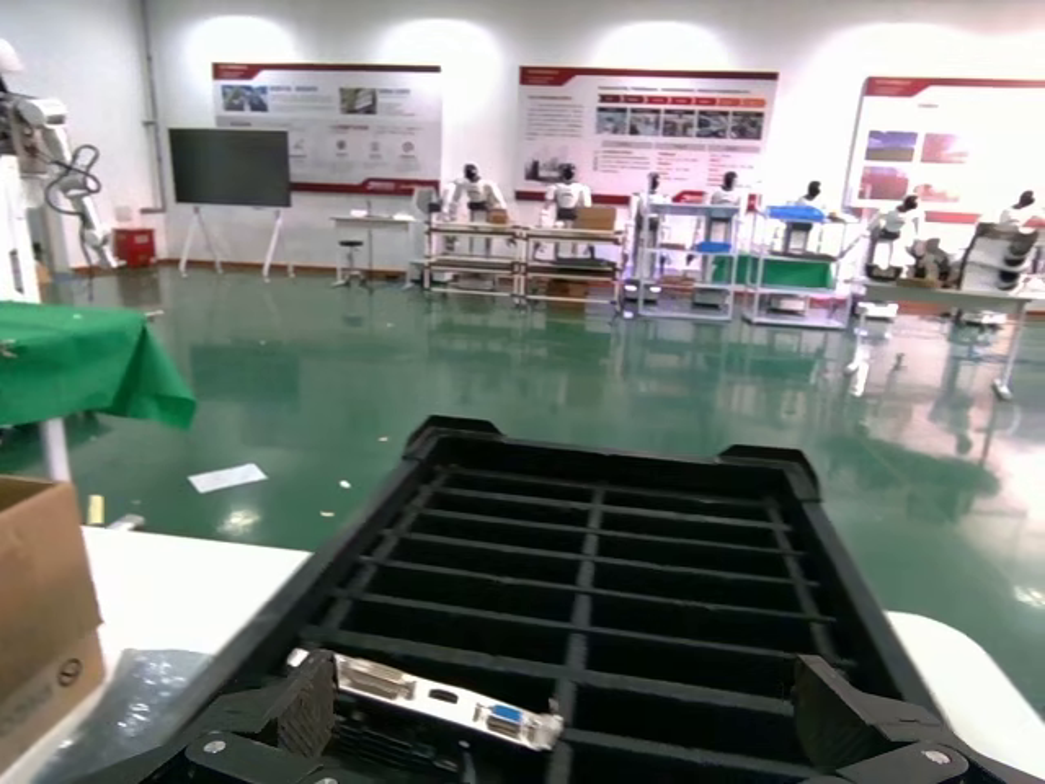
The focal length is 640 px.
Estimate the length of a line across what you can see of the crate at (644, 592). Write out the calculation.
True size ≈ 34.0 cm
Edges: (290, 583), (896, 640)
Size in the image = √((896 - 290)² + (640 - 583)²) = 609 px
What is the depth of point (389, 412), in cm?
332.4
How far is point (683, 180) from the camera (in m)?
6.549
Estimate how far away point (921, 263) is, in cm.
428.6
